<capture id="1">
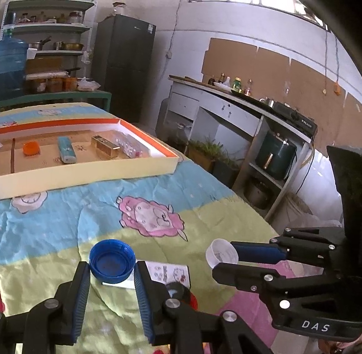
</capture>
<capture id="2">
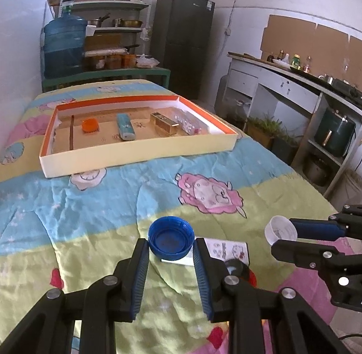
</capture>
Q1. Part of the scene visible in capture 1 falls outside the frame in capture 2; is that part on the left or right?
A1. right

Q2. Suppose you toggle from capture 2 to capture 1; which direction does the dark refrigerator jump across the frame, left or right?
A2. left

